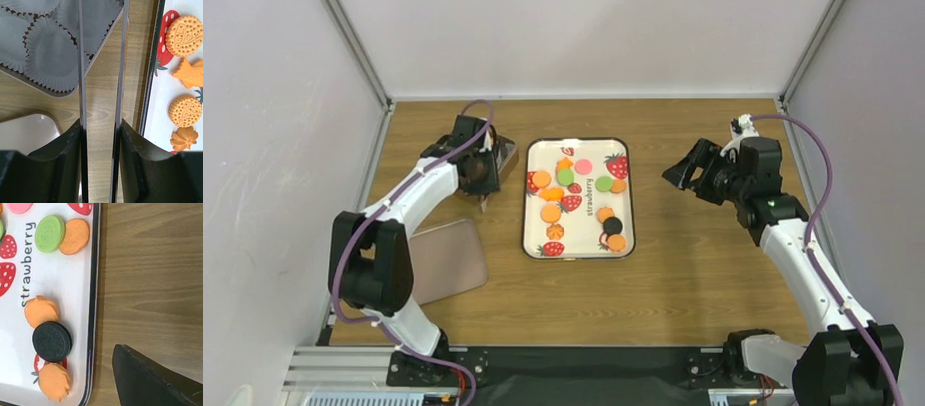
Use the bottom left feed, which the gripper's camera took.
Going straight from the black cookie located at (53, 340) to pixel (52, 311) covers 32 mm.
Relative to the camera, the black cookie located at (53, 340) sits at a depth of 350 mm.
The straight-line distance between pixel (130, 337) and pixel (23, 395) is 152 mm.
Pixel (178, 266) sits 320 mm from the camera.
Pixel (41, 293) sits 385 mm from the camera.
